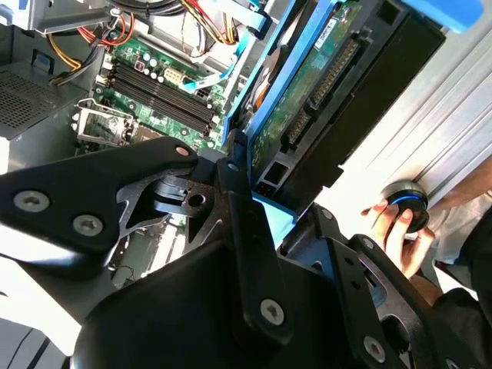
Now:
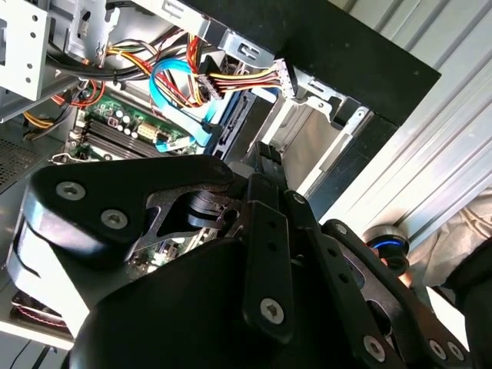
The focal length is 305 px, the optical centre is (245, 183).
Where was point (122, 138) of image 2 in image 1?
[148, 84]
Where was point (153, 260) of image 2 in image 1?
[171, 219]
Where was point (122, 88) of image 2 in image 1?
[149, 32]
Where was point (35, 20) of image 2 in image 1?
out of view
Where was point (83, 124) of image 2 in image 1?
[110, 66]
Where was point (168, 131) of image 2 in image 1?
[194, 77]
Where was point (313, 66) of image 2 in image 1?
out of view
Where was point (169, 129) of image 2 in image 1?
[195, 74]
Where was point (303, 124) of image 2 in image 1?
hidden
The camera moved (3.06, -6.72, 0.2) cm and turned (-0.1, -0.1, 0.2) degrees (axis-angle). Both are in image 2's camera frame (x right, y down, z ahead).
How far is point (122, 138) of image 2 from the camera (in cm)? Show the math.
Match in image 1: (148, 84)
Lens distortion: small
Without the rotation = (148, 84) rotated by (0.1, 0.1, -0.2) degrees = (148, 84)
Shift in y = 84 - 138 = -54 px
Pixels from centre = 84 - 183 = -99 px
Depth = (focal length * move down - pixels from centre * move ahead) / shift = (305 * (-6.72) - (-99) * 0.2) / (-54) = (-2049.6 - (-19.8)) / (-54) = -2029.8 / (-54) = 37.6 cm
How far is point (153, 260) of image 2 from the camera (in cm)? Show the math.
Match in image 1: (171, 219)
Lens distortion: small
Without the rotation = (171, 219) rotated by (0.1, 0.1, -0.2) degrees = (172, 219)
Shift in y = 219 - 260 = -41 px
Pixels from centre = 219 - 183 = 36 px
Depth = (focal length * move down - pixels from centre * move ahead) / shift = (305 * (-6.72) - 36 * 0.2) / (-41) = (-2049.6 - 7.2) / (-41) = -2056.8 / (-41) = 50.2 cm
